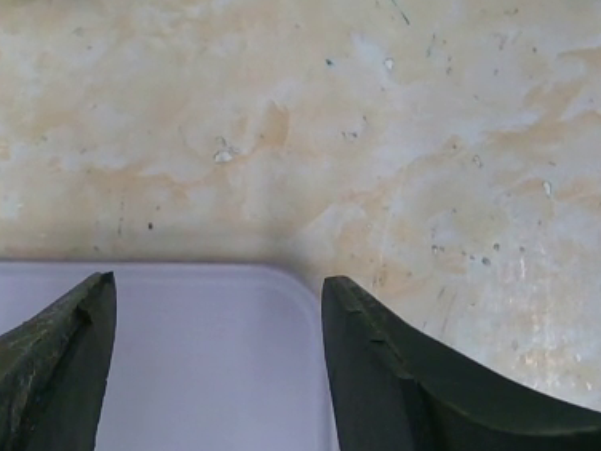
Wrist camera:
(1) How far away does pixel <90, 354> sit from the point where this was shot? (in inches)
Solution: Roughly 4.7 inches from the viewpoint.
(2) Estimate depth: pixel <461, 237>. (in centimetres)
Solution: The camera is 27.2 centimetres from pixel <461, 237>.
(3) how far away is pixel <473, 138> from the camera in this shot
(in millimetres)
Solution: Maybe 273 millimetres.
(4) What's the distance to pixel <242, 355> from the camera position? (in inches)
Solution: About 10.8 inches from the camera.
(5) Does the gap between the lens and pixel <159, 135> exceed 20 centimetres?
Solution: yep
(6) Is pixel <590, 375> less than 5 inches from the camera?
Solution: nope
